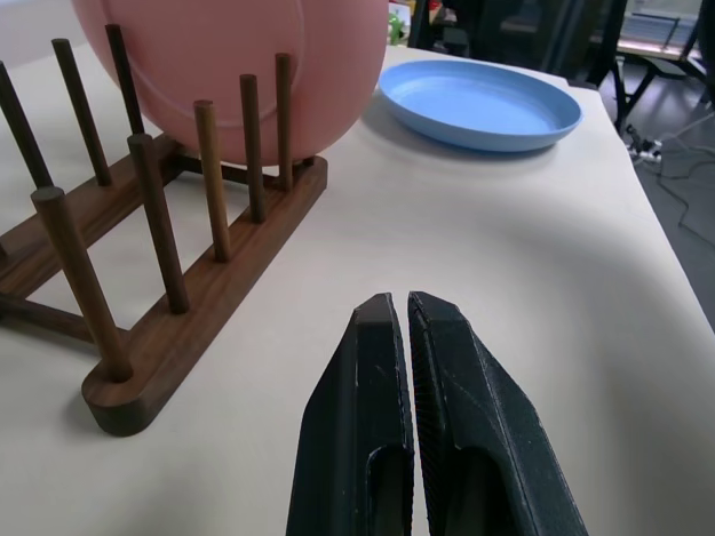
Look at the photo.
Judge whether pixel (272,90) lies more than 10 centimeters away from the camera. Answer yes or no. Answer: Yes
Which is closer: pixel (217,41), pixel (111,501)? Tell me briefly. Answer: Closer: pixel (111,501)
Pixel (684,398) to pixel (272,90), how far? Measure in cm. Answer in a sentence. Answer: They're about 26.1 centimeters apart.
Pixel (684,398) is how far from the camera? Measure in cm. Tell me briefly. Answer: Depth: 20.9 centimeters.
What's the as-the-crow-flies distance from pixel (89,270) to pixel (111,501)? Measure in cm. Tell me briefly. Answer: roughly 8.0 centimeters
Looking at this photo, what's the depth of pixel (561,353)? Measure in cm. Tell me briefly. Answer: Around 22.3 centimeters.
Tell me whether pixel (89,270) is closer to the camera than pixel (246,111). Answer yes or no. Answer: Yes
